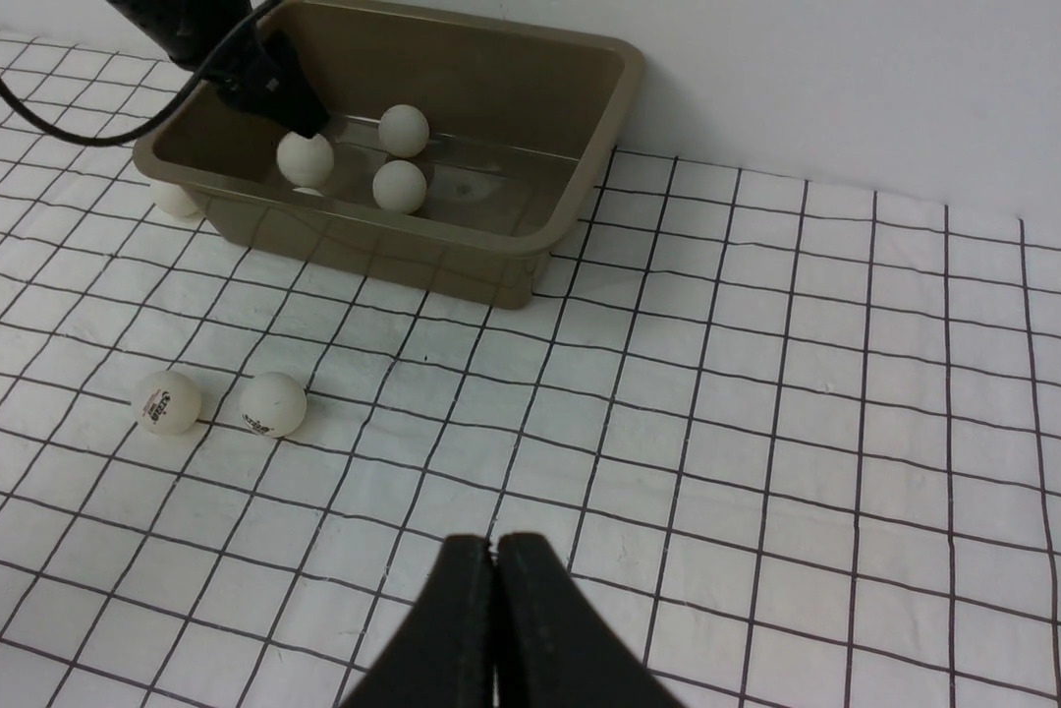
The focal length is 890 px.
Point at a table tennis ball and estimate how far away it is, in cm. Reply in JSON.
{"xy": [402, 124], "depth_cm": 69.3}
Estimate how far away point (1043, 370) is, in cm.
54.2
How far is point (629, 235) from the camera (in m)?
0.64
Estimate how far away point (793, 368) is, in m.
0.56
